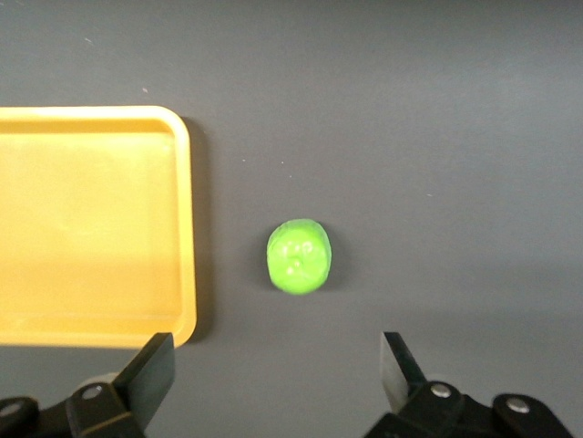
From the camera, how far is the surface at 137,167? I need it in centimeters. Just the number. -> 39.7
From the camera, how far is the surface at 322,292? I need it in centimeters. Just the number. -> 40.5
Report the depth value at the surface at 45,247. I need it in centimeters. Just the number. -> 41.5
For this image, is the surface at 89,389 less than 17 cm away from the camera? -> Yes
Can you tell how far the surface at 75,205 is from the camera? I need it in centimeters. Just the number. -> 40.7
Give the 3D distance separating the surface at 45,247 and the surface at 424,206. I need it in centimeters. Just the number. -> 44.3
